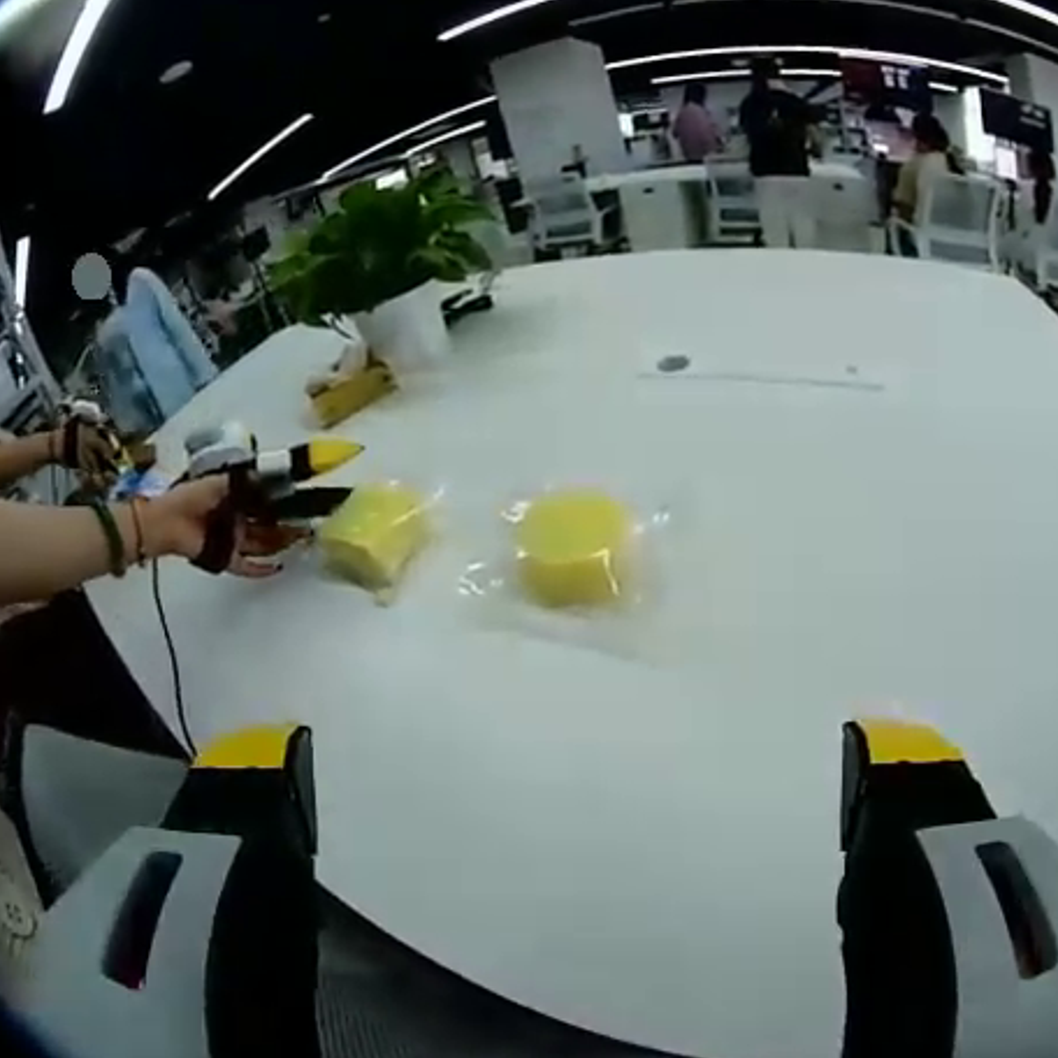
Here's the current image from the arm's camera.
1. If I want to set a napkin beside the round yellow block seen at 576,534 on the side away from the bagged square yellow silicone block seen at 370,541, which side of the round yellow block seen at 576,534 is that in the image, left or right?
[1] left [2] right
2
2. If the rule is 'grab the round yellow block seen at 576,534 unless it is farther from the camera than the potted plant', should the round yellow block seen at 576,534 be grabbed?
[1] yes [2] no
1
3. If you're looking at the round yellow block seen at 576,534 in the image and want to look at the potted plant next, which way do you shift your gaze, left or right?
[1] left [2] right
1
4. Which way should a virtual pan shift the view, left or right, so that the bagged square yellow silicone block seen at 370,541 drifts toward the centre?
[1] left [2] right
1
